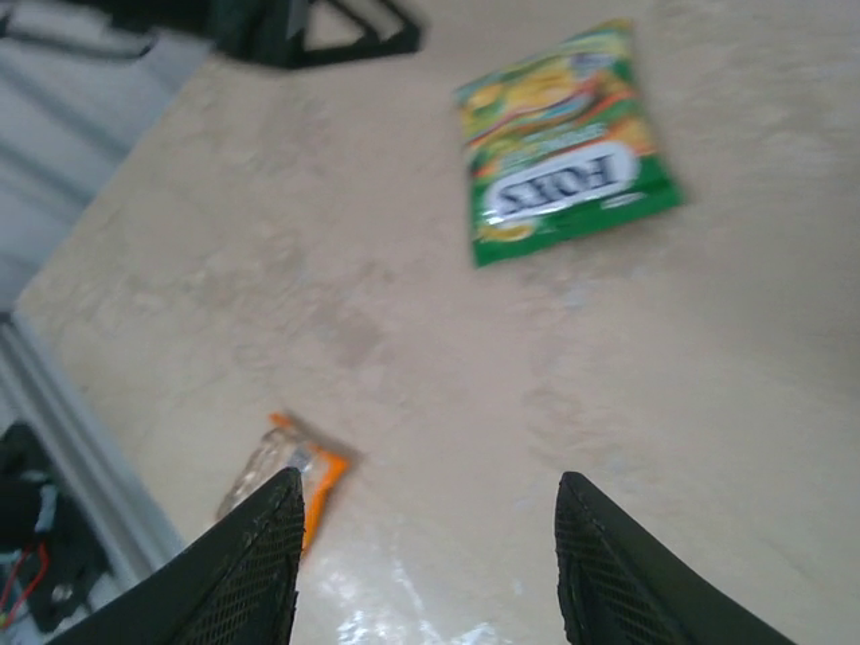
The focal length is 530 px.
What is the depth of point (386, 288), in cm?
40.2
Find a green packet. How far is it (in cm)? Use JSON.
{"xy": [566, 167], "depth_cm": 35.0}
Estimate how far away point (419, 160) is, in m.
0.434
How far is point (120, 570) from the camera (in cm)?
40.8
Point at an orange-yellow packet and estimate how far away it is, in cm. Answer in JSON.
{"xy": [288, 446], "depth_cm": 36.3}
